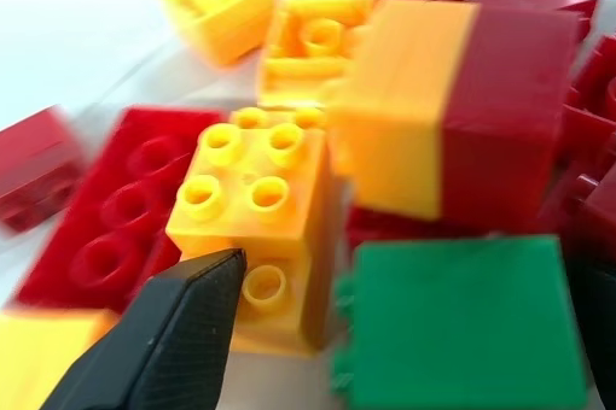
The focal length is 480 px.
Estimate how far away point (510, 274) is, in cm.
8.7
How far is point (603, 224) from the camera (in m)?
0.091
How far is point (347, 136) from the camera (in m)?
0.088
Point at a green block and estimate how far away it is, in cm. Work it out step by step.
Location: (463, 345)
Endpoints: (349, 342), (577, 333)
Apparent span = sqrt((577 - 349)^2 + (342 - 333)^2) = 228 px
Actual span ≈ 3.9 cm
Distance = focal length * actual span / apparent span = 480 * 3.9 / 228 = 8.2 cm
